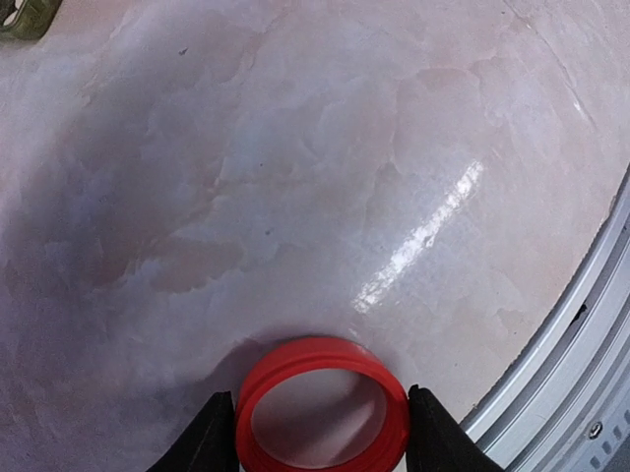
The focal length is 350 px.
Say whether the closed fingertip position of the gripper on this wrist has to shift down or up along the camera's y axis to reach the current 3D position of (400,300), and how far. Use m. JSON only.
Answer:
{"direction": "up", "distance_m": 0.031}

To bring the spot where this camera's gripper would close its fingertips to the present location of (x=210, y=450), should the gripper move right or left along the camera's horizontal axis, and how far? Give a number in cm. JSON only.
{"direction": "left", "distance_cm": 2.6}

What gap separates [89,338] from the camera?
0.311ft

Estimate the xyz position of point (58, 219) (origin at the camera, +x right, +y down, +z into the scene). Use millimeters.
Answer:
(-84, -6, 93)

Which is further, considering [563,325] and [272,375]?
[563,325]

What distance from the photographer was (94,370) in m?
0.10

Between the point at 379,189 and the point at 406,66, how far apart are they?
0.04 m

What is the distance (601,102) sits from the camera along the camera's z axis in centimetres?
11.7

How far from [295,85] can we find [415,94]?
3.9cm

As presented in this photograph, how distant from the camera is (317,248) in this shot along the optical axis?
0.10 metres

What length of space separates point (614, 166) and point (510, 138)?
0.07 m

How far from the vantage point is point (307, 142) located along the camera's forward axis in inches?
4.00

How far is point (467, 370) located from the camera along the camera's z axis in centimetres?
11.1

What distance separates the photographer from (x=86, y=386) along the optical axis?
0.10 m

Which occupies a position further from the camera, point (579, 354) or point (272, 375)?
point (579, 354)

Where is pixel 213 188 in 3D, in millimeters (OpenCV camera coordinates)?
(-30, -14, 99)

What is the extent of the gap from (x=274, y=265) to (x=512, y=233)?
0.274 ft

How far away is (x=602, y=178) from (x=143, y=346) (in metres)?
0.19

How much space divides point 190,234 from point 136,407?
2.49 inches

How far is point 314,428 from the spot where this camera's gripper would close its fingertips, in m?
0.02

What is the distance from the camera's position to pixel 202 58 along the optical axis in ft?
0.32

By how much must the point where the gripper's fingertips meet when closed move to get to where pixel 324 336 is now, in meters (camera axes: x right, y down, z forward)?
(0.001, -0.020, 0.010)

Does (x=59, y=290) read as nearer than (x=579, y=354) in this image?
Yes

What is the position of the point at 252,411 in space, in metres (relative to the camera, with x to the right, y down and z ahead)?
(-0.016, 0.045, 0.081)

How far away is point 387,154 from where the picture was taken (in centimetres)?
10.5
